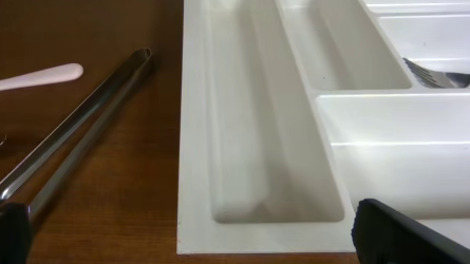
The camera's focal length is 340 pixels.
Ignoring left-right and up-down, how far ahead of the fingers along the tool axis is the fork at x=438, y=79?
=> 22.9 cm
